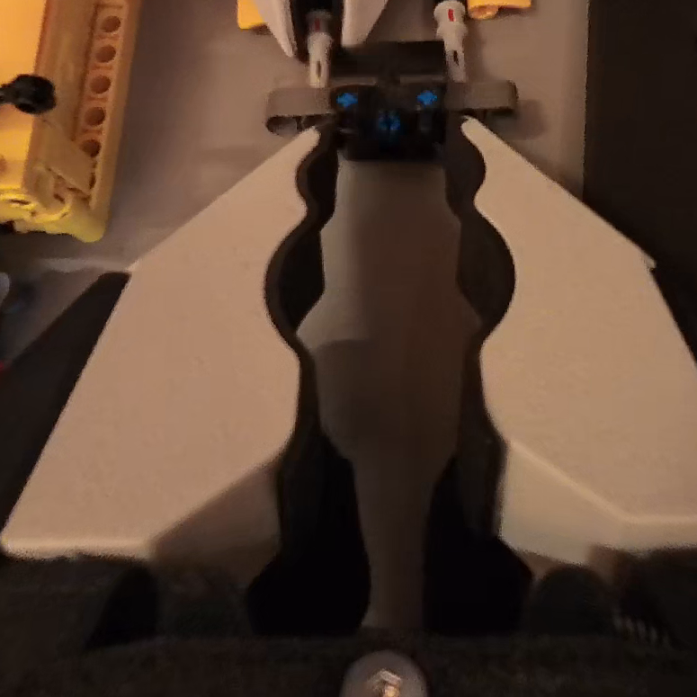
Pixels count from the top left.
Measured in 3D, the distance from the spot at pixel (x=103, y=557) to the spot at pixel (x=511, y=335) is two inches.
The camera is separated from the spot at pixel (x=524, y=82) by six inches.
The estimated depth of the spot at pixel (x=103, y=557) from the camera is three inches.
The range from the camera to the spot at pixel (x=511, y=335) is three inches.
In the comparison between the spot at pixel (x=91, y=145) and the spot at pixel (x=5, y=463), the closer to the camera is the spot at pixel (x=5, y=463).
